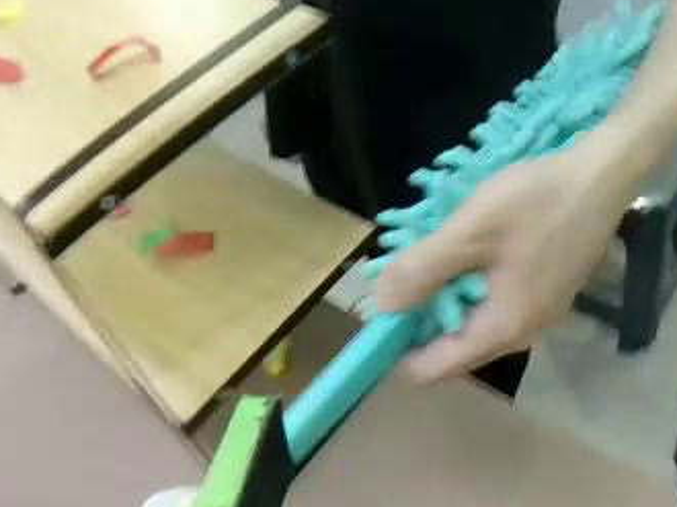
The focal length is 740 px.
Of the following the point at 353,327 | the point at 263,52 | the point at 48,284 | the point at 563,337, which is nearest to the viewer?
the point at 263,52

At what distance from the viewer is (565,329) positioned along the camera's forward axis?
5.225 feet

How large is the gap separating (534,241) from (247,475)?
0.237m

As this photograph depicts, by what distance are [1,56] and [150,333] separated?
21.5cm

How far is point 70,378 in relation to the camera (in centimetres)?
69.8

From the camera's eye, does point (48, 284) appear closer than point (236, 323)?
No

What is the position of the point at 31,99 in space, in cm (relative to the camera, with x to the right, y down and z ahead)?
(-18.1, -8.5, 40.1)

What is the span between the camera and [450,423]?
598 millimetres

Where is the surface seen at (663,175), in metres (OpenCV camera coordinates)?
(0.625, -0.144, 1.326)

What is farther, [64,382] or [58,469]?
[64,382]

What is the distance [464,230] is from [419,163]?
17.32 inches

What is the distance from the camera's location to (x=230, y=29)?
0.410 metres

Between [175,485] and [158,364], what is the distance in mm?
169

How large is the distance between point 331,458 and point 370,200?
313 mm

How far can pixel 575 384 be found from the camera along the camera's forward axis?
4.941 feet

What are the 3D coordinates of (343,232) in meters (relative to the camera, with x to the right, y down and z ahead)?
(0.003, -0.015, 0.538)

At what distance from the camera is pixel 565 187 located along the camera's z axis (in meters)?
0.329

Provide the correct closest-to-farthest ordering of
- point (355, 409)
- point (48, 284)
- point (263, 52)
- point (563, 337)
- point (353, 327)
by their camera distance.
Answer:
point (263, 52) → point (48, 284) → point (355, 409) → point (353, 327) → point (563, 337)

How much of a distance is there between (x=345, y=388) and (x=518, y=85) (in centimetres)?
44.6

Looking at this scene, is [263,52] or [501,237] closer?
[501,237]

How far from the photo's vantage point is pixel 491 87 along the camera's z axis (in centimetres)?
67.2

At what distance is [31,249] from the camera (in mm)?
587

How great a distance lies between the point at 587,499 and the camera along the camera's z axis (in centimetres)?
53.2
